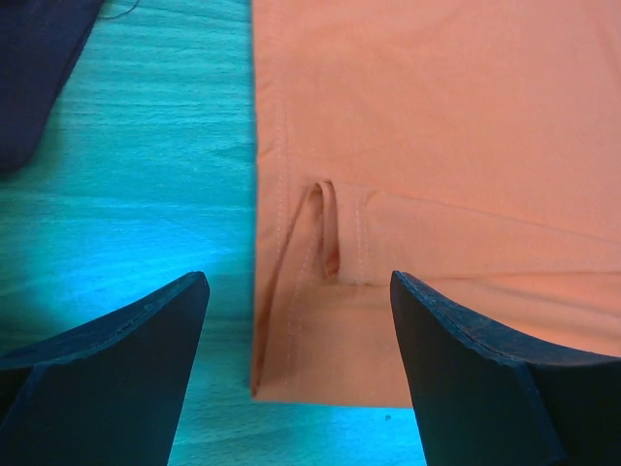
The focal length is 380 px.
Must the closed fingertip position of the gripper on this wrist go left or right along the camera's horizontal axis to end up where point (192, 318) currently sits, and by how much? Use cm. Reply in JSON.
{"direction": "left", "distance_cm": 3.7}

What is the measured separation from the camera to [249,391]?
0.609 feet

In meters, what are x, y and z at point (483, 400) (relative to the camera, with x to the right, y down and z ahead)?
(0.033, 0.031, 0.072)

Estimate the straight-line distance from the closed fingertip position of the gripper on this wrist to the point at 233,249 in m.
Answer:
0.056

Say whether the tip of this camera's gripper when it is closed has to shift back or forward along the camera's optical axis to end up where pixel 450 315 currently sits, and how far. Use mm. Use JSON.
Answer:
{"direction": "back", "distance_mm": 52}

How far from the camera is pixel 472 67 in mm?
232

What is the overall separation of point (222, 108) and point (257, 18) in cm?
5.6

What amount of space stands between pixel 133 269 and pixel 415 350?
0.136 metres

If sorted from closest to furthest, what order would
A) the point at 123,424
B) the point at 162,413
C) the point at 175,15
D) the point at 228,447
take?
the point at 123,424
the point at 162,413
the point at 228,447
the point at 175,15

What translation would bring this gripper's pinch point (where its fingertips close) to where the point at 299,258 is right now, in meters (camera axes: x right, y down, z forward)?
(-0.001, -0.006, 0.048)

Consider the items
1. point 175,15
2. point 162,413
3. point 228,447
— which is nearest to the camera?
point 162,413

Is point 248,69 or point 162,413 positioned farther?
point 248,69

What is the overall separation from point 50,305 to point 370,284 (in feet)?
0.507

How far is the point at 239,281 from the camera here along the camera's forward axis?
0.627 ft

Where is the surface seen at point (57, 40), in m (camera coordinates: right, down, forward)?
(-0.122, -0.094, 0.179)

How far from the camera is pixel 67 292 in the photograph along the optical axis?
0.574 feet

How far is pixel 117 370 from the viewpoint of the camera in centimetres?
8.4

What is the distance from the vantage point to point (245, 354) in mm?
187

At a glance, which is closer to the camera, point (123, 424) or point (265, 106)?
point (123, 424)

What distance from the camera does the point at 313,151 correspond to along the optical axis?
20.6 centimetres

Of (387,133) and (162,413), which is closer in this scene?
(162,413)

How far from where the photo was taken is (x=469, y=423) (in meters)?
0.079

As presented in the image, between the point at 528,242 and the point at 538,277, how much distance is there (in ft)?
0.070

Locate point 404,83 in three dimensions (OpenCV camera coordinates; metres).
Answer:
(0.053, -0.091, 0.222)

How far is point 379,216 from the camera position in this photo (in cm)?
20.8

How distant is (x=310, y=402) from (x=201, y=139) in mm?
145

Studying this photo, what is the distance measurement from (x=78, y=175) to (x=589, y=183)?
0.295 metres
